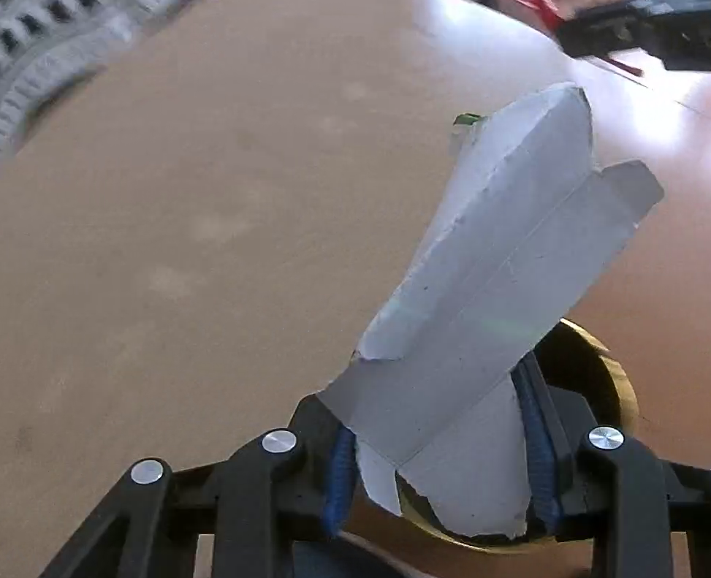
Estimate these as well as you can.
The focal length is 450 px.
which is nearer, the wooden table located at 142,224 or the flattened grey carton located at 495,268
Answer:
The flattened grey carton.
which is nearer, the spot at pixel 310,272 or the spot at pixel 597,464
Answer:
The spot at pixel 597,464.
which is nearer, the spot at pixel 441,463 or the spot at pixel 266,295
Answer:
The spot at pixel 441,463.
which is nearer, the spot at pixel 329,186 or the spot at pixel 500,267
Answer:
The spot at pixel 500,267.
What's the straight distance from the flattened grey carton located at 495,268 over to the spot at pixel 310,272?
Answer:
Approx. 7.2 inches.
the depth at the spot at pixel 86,437?
Answer:
Approx. 9.3 inches.
